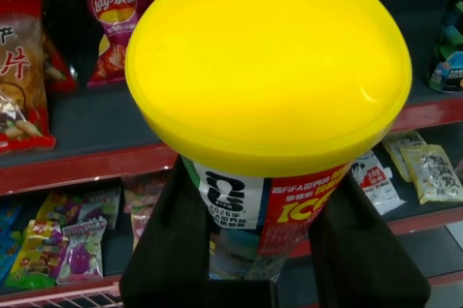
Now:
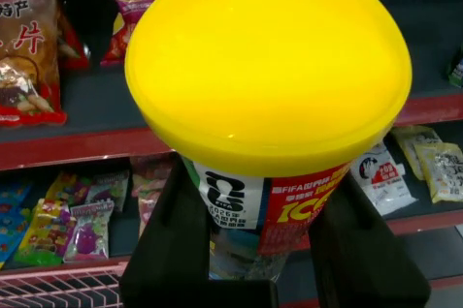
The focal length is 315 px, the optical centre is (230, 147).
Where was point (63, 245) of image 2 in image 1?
[56, 266]
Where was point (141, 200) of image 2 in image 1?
[133, 217]
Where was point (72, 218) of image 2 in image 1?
[64, 238]
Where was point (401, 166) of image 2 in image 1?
[388, 169]
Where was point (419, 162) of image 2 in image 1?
[406, 164]
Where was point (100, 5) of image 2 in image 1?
[85, 28]
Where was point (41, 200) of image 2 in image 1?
[31, 222]
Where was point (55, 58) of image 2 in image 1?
[42, 82]
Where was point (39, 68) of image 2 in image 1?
[26, 93]
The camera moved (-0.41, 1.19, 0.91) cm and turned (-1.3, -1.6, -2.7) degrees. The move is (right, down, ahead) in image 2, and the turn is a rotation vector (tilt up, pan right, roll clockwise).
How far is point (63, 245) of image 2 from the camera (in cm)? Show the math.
In image 1: (56, 266)
Lens distortion: small
Corrected for the turn = (56, 266) rotated by (1.3, 1.6, 2.7) degrees = (64, 248)
Shift in y = 248 - 245 = 3 px, too small to triangulate
Depth ≈ 74.9 cm
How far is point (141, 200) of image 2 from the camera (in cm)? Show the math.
In image 1: (133, 217)
Lens distortion: small
Corrected for the turn = (133, 217) rotated by (1.3, 1.6, 2.7) degrees = (140, 205)
Shift in y = 205 - 200 = 5 px, too small to triangulate
Depth ≈ 79.8 cm
